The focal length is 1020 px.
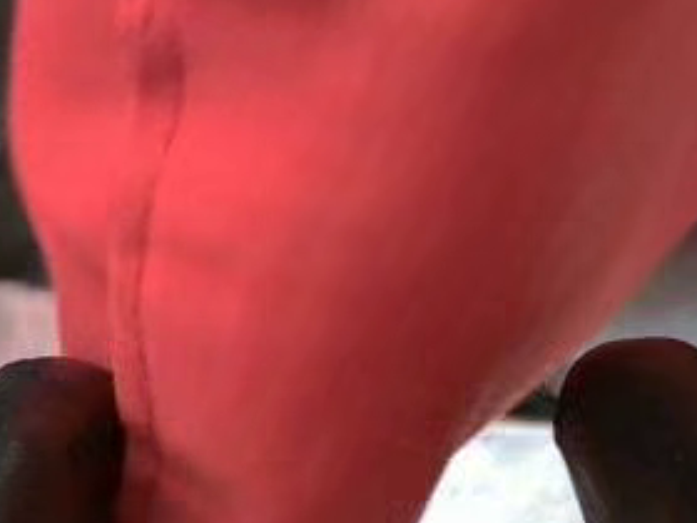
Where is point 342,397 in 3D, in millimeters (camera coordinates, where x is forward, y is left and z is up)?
(79, 1, -11)

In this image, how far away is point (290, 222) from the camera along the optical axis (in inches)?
2.74

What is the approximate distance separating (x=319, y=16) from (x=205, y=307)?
23 mm

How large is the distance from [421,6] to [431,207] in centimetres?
1.3

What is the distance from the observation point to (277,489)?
0.276ft

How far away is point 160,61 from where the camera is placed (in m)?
0.07

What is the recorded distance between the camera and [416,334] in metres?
0.08

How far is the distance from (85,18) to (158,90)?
11 mm

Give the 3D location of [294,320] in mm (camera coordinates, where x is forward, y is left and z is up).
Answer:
(74, 4, -4)

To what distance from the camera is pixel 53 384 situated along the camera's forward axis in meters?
0.08

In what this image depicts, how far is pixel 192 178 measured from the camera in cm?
7.3

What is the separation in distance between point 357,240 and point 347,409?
16 mm

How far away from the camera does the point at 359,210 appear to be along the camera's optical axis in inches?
2.70

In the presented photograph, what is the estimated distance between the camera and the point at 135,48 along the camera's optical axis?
0.07 metres

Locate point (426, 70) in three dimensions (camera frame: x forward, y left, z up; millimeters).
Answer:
(67, -5, 12)

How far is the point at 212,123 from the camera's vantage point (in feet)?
0.24
